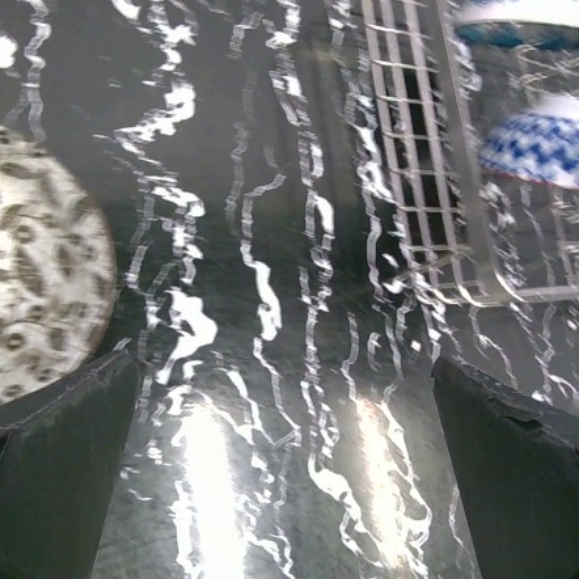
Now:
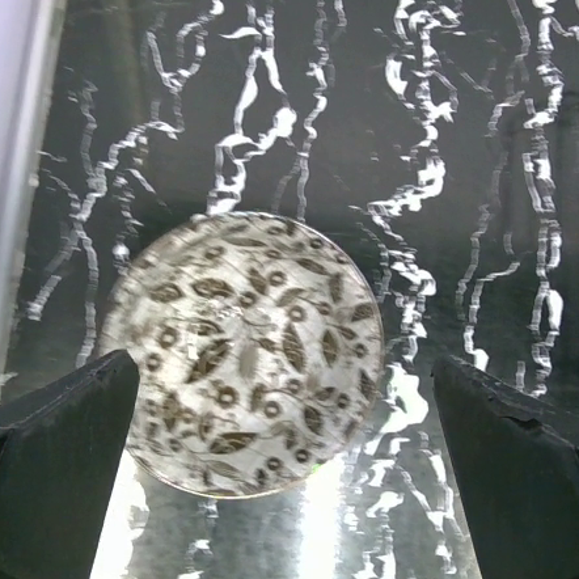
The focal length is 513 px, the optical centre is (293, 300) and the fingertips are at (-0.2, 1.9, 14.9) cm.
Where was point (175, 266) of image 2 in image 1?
out of view
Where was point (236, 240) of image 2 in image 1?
out of view
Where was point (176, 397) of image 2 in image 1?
out of view
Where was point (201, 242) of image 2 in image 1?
out of view
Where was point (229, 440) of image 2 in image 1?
out of view
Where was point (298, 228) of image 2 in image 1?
out of view
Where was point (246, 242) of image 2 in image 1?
out of view
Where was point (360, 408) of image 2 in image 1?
[99, 310]
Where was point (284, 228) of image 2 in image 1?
out of view
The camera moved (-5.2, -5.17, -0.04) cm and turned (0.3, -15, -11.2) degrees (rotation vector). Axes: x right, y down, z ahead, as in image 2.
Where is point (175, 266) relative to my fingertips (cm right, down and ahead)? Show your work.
Match in image 1: out of view, so can't triangulate
Estimated depth ≈ 21.9 cm
Right of the camera = (x - centre x) × depth / focal length = (175 - 293) × 21.9 / 513 = -5.0 cm
Down from the camera = (y - centre y) × depth / focal length = (266 - 300) × 21.9 / 513 = -1.5 cm
From the fingertips = (right, down, depth) - fingertips = (-5.0, -1.5, 21.9) - (-0.2, 1.9, 14.9) = (-4.8, -3.4, 7.0) cm
Would the fingertips close on that exact spot? no
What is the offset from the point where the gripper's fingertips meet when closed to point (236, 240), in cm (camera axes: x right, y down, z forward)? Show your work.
Match in image 1: out of view, so can't triangulate
Estimated depth ≈ 22.0 cm
Right of the camera = (x - centre x) × depth / focal length = (236 - 293) × 22.0 / 513 = -2.4 cm
Down from the camera = (y - centre y) × depth / focal length = (240 - 300) × 22.0 / 513 = -2.6 cm
From the fingertips = (right, down, depth) - fingertips = (-2.4, -2.6, 22.0) - (-0.2, 1.9, 14.9) = (-2.2, -4.5, 7.1) cm
Would the fingertips close on that exact spot? no
